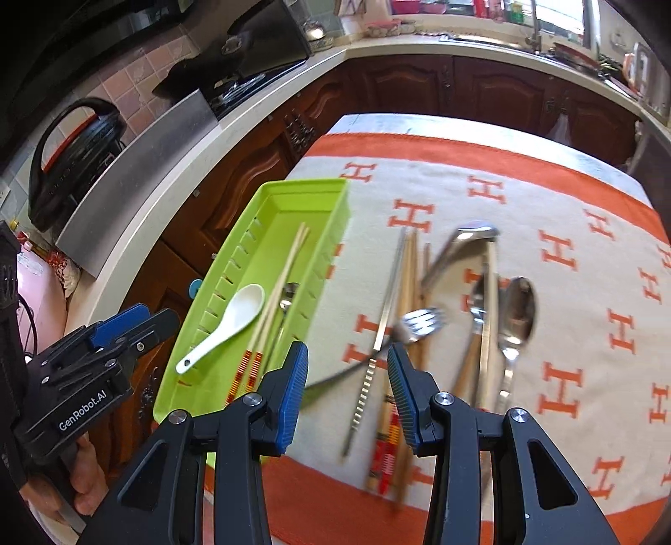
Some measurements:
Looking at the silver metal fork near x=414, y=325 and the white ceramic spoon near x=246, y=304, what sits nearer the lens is the silver metal fork.
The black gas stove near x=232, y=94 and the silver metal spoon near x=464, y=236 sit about 674 mm from each other.
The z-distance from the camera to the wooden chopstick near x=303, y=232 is 286 mm.
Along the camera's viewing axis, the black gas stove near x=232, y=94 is 485 mm out.
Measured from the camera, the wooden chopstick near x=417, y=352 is 200 mm away.
